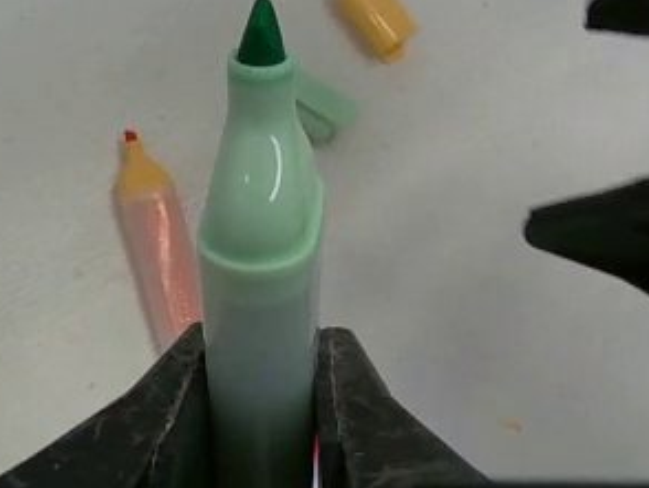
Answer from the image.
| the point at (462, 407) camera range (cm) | 39.1 |
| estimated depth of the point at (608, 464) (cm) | 41.3 |
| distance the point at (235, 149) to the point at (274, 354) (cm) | 2.7 |
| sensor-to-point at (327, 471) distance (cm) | 8.4 |
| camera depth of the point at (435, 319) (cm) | 39.7 |
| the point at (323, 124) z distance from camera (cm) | 38.7 |
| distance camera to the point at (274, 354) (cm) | 10.7 |
